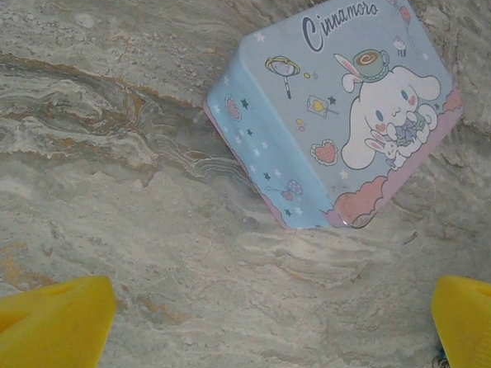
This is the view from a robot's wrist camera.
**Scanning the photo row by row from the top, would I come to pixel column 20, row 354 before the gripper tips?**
no

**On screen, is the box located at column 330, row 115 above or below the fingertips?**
above

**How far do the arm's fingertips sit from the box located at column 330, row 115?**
129 mm

